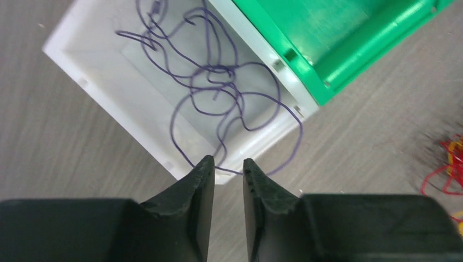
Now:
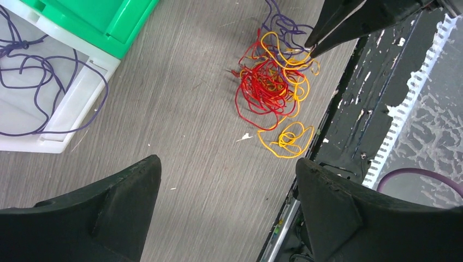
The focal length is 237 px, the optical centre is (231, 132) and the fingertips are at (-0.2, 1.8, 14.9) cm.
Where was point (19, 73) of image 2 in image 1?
[213, 99]
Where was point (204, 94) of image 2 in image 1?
[385, 154]
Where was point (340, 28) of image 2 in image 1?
out of view
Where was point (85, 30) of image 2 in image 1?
[315, 82]
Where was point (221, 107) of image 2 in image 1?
[399, 174]
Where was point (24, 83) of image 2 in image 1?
[212, 110]
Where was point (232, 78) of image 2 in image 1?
[427, 144]
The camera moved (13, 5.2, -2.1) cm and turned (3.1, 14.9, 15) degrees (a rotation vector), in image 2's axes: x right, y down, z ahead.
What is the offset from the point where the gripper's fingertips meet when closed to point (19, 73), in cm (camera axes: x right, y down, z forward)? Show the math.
Same point in image 1: (213, 99)
Lens distortion: small
Corrected for the turn = (213, 99) rotated by (-3.1, -14.9, -15) degrees = (142, 125)
Parallax in x = 142 - 19 = 123 px
Pixels from centre = 142 - 231 = -89 px
Depth = (focal length × move right - pixels from centre × move ahead) / parallax = (237 × 13 - (-89) × (-2.1)) / 123 = (3081 - 186.9) / 123 = 2894.1 / 123 = 23.5 cm
Right of the camera ≈ -21.3 cm
Down from the camera ≈ -5.9 cm
From the fingertips = (right, down, depth) - fingertips = (-21.3, -5.9, 23.5) - (-0.2, 1.8, 14.9) = (-21.1, -7.7, 8.6) cm
Would the fingertips close on that exact spot? no
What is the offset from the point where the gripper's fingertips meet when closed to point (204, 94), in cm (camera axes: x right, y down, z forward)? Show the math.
Same point in image 1: (385, 154)
Lens distortion: small
Corrected for the turn = (385, 154) rotated by (-3.1, -14.9, -15) degrees = (311, 135)
Parallax in x = 311 - 204 = 107 px
Pixels from centre = 311 - 231 = 80 px
Depth = (focal length × move right - pixels from centre × move ahead) / parallax = (237 × 13 - 80 × (-2.1)) / 107 = (3081 - (-168)) / 107 = 3249 / 107 = 30.4 cm
Right of the camera = (x - centre x) × depth / focal length = (204 - 231) × 30.4 / 237 = -3.5 cm
Down from the camera = (y - centre y) × depth / focal length = (94 - 132) × 30.4 / 237 = -4.9 cm
From the fingertips = (right, down, depth) - fingertips = (-3.5, -4.9, 30.4) - (-0.2, 1.8, 14.9) = (-3.3, -6.7, 15.5) cm
Would the fingertips close on that exact spot? no
